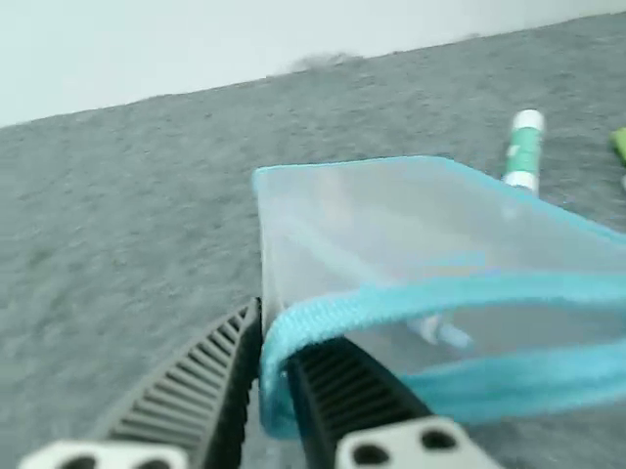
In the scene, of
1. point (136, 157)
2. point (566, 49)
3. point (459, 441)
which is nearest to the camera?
point (459, 441)

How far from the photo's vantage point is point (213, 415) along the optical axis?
0.083 metres

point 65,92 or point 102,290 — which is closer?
point 102,290

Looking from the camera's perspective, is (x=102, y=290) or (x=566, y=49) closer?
(x=102, y=290)

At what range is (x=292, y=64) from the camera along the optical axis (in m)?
0.431

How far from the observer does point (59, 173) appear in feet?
1.190

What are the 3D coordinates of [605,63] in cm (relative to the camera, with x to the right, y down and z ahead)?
(25.1, -14.7, 37.5)

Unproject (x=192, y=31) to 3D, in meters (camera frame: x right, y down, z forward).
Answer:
(-0.106, -0.182, 0.397)

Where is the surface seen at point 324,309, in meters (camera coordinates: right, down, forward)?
(0.003, 0.017, 0.103)

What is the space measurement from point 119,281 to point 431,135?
24.0 centimetres

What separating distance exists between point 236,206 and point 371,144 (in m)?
0.114

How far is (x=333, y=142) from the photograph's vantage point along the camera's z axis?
34.3cm

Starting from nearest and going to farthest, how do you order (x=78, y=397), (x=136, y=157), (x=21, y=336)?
(x=78, y=397) < (x=21, y=336) < (x=136, y=157)

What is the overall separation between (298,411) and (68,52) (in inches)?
16.35

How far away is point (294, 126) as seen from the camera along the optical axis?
0.366 meters

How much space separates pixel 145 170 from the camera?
350 mm

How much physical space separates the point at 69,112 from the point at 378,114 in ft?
0.981

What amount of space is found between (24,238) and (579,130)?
0.398m

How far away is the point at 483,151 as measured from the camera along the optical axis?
1.020ft

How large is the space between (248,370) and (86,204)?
274 mm

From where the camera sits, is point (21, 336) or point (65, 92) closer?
point (21, 336)

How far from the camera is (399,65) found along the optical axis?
0.417 metres

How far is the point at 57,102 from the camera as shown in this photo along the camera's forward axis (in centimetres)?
42.3
